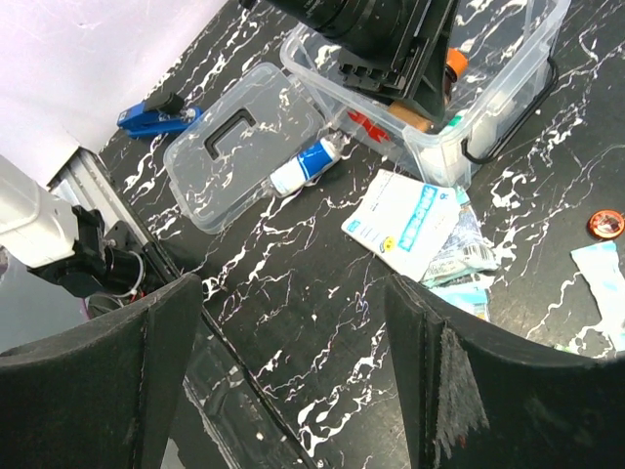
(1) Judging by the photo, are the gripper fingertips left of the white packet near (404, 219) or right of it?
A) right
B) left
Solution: B)
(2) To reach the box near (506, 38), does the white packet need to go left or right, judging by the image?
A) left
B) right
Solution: B)
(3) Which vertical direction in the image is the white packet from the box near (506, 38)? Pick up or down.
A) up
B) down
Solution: B)
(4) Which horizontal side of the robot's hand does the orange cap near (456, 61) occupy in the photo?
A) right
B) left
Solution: A)
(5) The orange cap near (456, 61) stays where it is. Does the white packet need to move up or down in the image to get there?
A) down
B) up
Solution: B)
